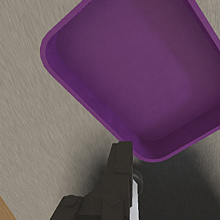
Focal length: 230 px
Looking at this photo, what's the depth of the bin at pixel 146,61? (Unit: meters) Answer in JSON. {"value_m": 0.371}
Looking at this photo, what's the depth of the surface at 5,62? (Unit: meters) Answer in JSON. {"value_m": 0.399}
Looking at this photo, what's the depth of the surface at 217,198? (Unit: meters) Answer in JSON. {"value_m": 0.534}
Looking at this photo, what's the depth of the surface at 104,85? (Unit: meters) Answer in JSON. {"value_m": 0.402}
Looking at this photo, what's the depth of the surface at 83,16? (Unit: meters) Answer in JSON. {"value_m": 0.344}
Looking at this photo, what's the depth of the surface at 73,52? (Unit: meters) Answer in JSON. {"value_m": 0.375}
